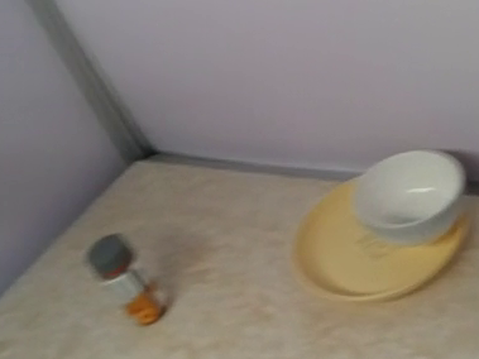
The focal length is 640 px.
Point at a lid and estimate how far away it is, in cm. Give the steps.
Pixel: (109, 254)
Edge pixels: (96, 270), (124, 241)
Size in pixels = √((124 − 96)² + (270 − 241)²) = 40 px
Actual size ≈ 4.5 cm
Depth = focal length × actual size / size in pixels = 640 × 4.5 / 40 = 72.0 cm
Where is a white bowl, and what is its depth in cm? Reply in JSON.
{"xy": [406, 200], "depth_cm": 69.7}
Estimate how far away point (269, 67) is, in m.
0.83
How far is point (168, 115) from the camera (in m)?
1.04
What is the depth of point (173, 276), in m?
0.80
